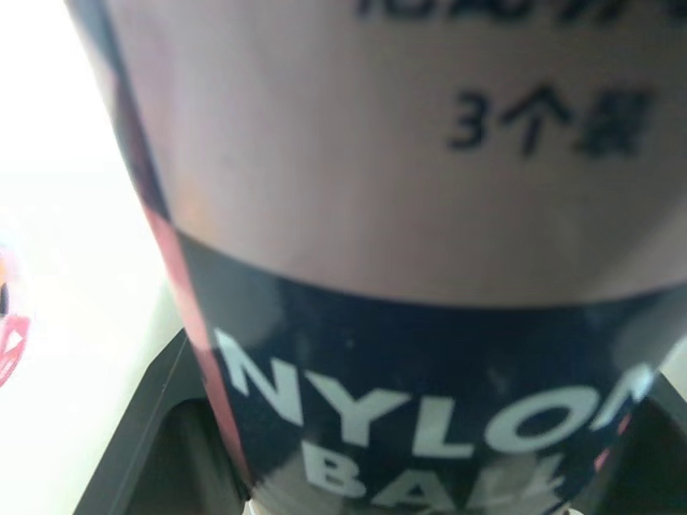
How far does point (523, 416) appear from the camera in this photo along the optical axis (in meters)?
0.049

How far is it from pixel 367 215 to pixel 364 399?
24mm

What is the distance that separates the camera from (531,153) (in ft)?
0.105

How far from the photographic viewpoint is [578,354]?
4.4 cm

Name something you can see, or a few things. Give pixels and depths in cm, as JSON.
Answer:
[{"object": "tilted pink tube", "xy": [408, 193], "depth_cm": 3.4}]

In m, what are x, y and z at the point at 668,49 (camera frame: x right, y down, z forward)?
(0.023, -0.015, 0.030)

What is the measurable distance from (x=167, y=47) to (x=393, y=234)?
24mm

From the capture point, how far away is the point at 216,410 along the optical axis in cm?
5.9

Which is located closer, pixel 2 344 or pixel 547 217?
pixel 547 217

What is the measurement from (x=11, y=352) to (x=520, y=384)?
0.190 metres

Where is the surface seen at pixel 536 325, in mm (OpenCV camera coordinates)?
(19, 7, 41)

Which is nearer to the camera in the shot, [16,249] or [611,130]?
[611,130]

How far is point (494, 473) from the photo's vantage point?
56 mm

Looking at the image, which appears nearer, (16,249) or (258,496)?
(258,496)

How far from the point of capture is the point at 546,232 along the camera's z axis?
0.035 meters

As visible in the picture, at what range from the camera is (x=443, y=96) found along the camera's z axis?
1.20 inches

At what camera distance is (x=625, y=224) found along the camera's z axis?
0.117 feet
